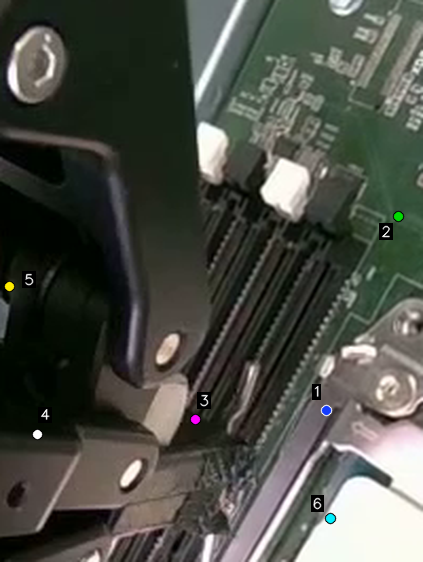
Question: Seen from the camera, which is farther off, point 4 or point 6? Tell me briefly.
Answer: Point 6, by depth.

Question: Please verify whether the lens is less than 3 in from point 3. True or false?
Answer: false

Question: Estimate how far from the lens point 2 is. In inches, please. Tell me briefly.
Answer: Roughly 6.7 in.

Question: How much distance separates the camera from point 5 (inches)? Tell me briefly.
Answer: Roughly 4.3 in from the viewpoint.

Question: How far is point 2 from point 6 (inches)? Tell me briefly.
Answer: 2.3 in

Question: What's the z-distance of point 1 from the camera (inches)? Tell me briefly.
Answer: The depth is 6.5 in.

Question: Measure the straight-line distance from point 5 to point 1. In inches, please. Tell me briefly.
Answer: 3.1 in or so.

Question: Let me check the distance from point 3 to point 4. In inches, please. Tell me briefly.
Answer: ~2.7 in

